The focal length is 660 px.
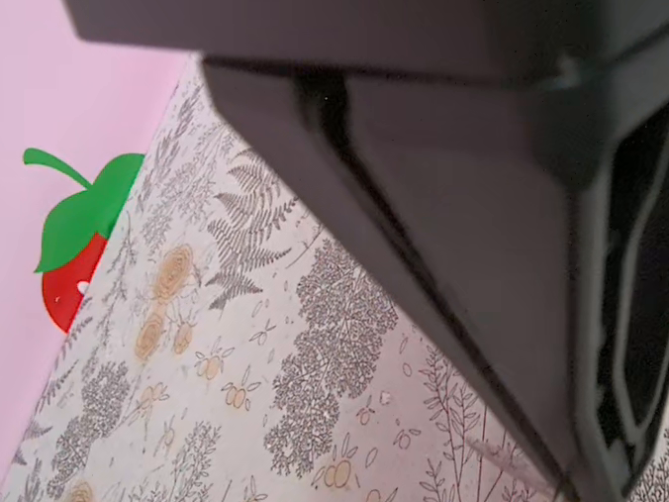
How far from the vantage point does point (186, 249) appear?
0.519 metres

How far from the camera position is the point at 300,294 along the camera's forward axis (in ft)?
1.334

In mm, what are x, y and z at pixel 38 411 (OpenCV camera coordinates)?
(-197, 103, 579)

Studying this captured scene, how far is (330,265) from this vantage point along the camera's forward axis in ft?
1.300

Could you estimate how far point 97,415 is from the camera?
0.517 meters

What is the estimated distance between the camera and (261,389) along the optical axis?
400mm

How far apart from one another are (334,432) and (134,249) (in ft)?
0.922

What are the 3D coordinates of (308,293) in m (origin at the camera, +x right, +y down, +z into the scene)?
(-0.009, 0.021, 0.402)

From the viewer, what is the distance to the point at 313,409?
0.365 meters

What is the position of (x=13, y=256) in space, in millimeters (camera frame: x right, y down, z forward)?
(-231, -2, 614)

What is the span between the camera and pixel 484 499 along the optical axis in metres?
0.271

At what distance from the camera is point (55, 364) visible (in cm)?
58.9

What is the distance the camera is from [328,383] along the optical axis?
0.363 m
